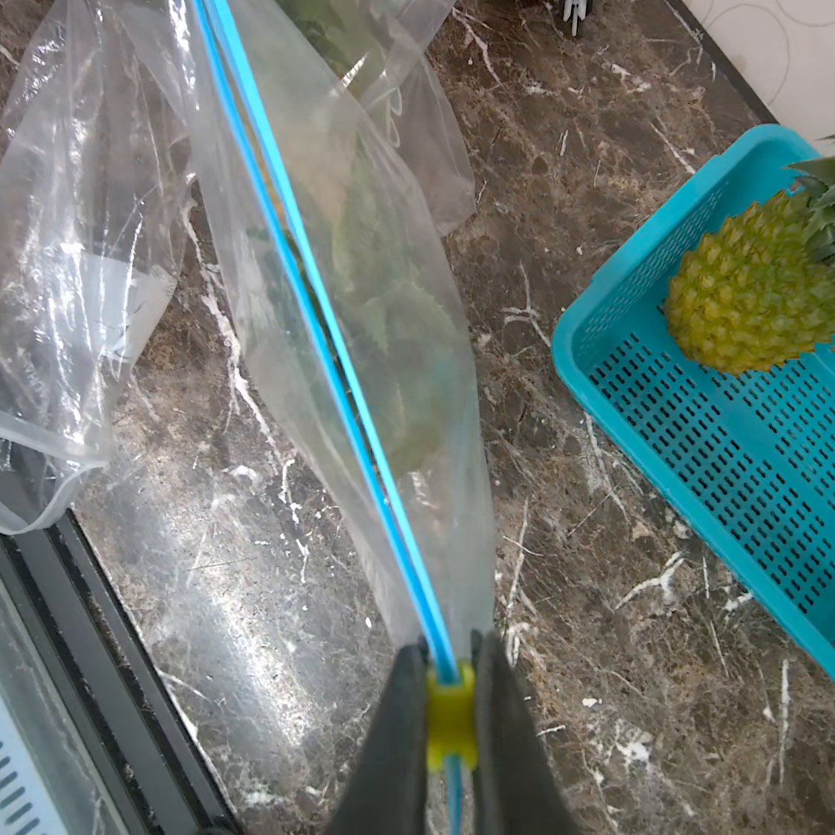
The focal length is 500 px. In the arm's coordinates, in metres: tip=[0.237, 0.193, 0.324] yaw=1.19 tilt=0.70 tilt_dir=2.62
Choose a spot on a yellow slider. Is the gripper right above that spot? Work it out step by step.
Yellow slider: at (449, 716)
Spot straight below the gripper: (452, 670)
Gap right in the image ≈ -0.002 m
Gap up in the image ≈ -0.004 m
Image right, in the arm's axes = (cos(yaw), sin(yaw)) = (cos(1.19), sin(1.19)) = (0.372, 0.928)
Image up, in the arm's axes = (-sin(yaw), cos(yaw)) = (-0.928, 0.372)
Move = gap right × image right + gap up × image up = -0.002 × (0.372, 0.928) + (-0.004) × (-0.928, 0.372) = (0.003, -0.003) m
Target = tip + move = (0.237, 0.193) + (0.003, -0.003) = (0.240, 0.190) m
Distance to move = √(0.003² + (-0.003)²) = 0.004 m
Lined up (within 0.02 m)? 0.004 < 0.02, so yes
